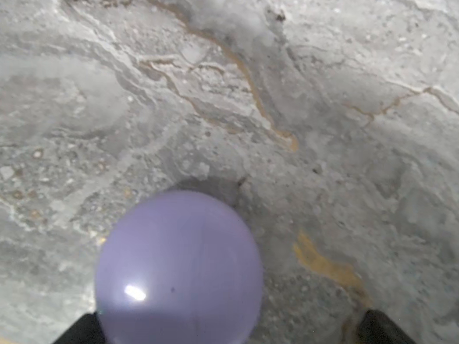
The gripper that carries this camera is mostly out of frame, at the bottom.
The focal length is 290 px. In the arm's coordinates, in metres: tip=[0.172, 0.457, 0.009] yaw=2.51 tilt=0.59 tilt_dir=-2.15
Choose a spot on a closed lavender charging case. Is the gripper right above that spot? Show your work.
Closed lavender charging case: pixel (179, 285)
Spot straight below the gripper: (228, 329)
Gap right in the picture: about -0.012 m
Gap up in the picture: about 0.018 m
Picture right, in the arm's axes = (cos(yaw), sin(yaw)) = (cos(2.51), sin(2.51)) = (-0.807, 0.590)
Picture up, in the arm's axes = (-sin(yaw), cos(yaw)) = (-0.590, -0.807)
Move = gap right * picture right + gap up * picture up = -0.012 * (-0.807, 0.590) + 0.018 * (-0.590, -0.807) = (-0.001, -0.022) m
Target = tip + move = (0.172, 0.457) + (-0.001, -0.022) = (0.171, 0.435) m
Length of the move = sqrt((-0.001)^2 + (-0.022)^2) = 0.022 m
Lined up (within 0.02 m)? 0.022 >= 0.02, so no
